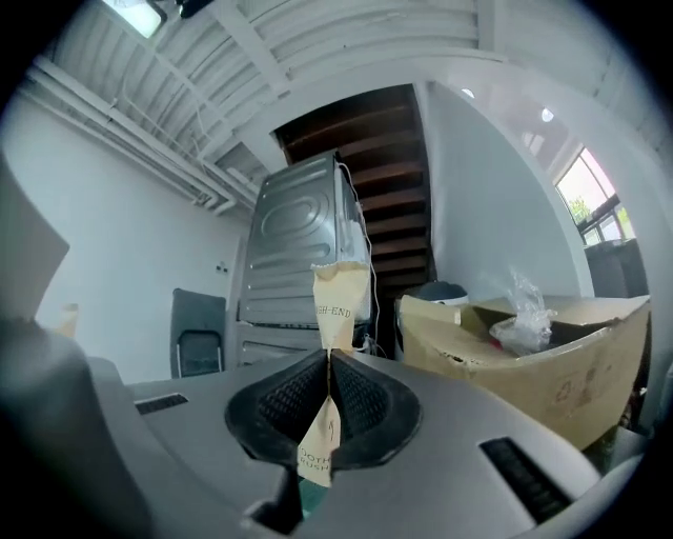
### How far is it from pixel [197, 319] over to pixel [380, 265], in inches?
87.2in

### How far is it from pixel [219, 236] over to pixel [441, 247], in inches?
112.2in

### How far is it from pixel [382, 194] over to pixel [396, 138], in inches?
21.8in

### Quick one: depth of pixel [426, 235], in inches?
63.4in

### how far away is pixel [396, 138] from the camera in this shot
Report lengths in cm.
111.6cm

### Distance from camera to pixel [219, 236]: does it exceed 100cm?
Yes

